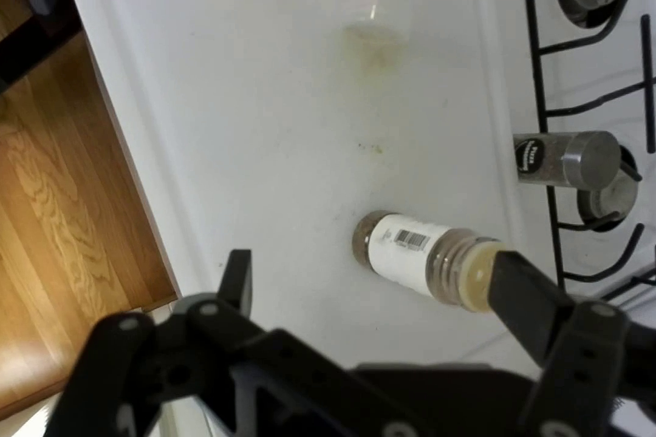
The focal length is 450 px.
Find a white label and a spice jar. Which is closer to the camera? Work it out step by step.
White label: pixel (402, 238), depth ≈ 27.0 cm
Spice jar: pixel (432, 257), depth ≈ 24.3 cm
Comparison: 24.3 < 27.0
Closer: spice jar
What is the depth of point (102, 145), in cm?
115.4
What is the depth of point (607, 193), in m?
0.486
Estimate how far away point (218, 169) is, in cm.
27.9
